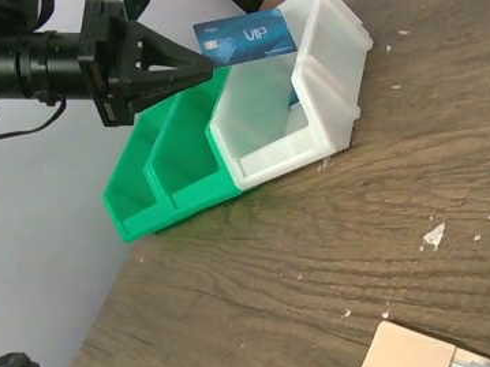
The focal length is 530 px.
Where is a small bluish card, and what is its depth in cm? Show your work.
Location: (246, 38)
Opposite edges: (199, 47), (289, 29)
Span in pixels = √((289 − 199)² + (47 − 29)²) = 92 px
Physical span ≈ 8.5 cm
Distance from the camera = focal length × physical span ÷ span in pixels = 530 × 8.5 ÷ 92 = 49.0 cm
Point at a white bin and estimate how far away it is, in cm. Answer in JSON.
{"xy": [328, 67], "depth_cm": 45.6}
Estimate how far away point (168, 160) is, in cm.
59.6
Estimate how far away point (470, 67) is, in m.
0.396
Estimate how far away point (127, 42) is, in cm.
44.4
